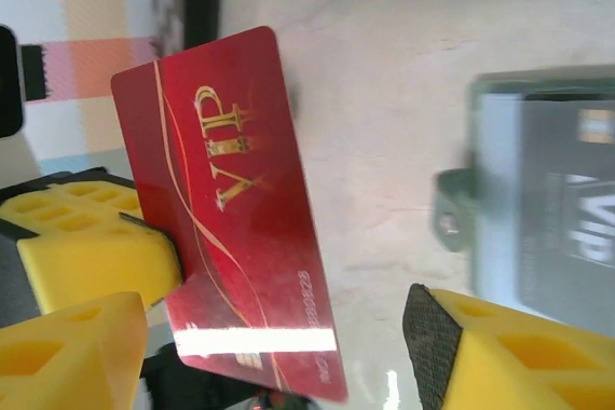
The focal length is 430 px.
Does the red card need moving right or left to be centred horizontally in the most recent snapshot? right
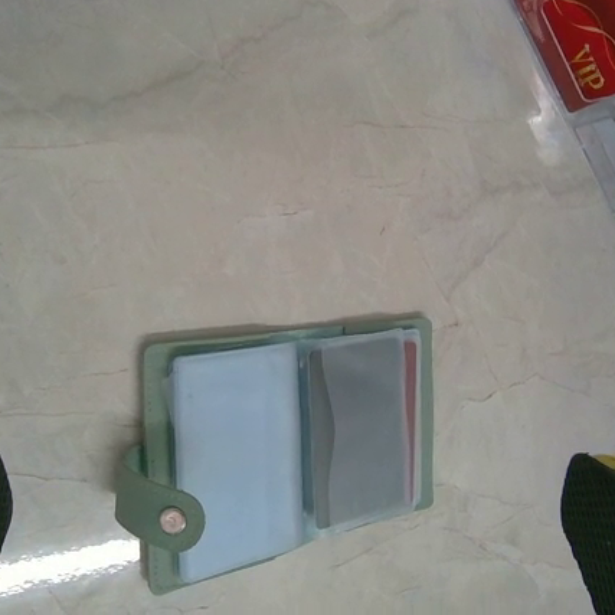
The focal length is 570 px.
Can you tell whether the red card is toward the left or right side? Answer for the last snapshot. right
